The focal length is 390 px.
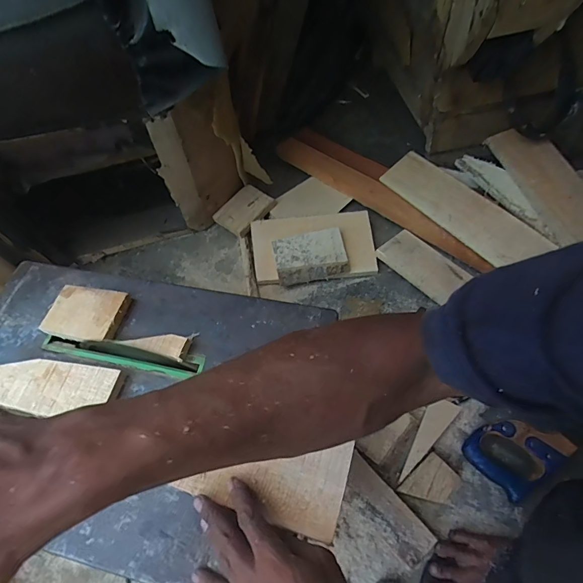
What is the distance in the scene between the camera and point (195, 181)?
0.790 m

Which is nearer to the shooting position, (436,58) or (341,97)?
(436,58)

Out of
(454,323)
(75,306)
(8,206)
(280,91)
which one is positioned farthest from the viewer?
(280,91)

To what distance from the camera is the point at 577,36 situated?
1.843 feet

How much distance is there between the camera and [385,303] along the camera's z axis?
2.533 ft

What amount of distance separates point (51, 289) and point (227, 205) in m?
0.449

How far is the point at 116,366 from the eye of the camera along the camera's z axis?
0.494 metres

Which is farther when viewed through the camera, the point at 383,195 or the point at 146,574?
the point at 383,195

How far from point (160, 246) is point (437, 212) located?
61.9 cm

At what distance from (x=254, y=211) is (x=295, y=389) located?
2.316 ft

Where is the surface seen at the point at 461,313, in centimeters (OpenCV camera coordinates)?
(11.1, 1.4, 25.2)

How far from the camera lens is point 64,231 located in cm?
98.8

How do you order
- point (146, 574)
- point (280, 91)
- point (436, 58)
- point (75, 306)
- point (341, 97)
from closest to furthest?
point (146, 574) → point (75, 306) → point (436, 58) → point (280, 91) → point (341, 97)

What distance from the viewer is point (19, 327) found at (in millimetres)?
542

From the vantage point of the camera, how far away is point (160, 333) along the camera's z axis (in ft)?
1.686

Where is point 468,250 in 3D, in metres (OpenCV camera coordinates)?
(0.344, -0.080, 0.753)

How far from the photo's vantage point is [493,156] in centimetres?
78.3

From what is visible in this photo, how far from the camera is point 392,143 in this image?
98.9cm

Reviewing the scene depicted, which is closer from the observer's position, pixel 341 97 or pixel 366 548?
pixel 366 548

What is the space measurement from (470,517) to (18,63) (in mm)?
883

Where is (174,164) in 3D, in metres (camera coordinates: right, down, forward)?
(-0.221, -0.240, 0.732)

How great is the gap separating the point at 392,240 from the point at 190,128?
45.2cm

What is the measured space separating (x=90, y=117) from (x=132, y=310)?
1.046 ft
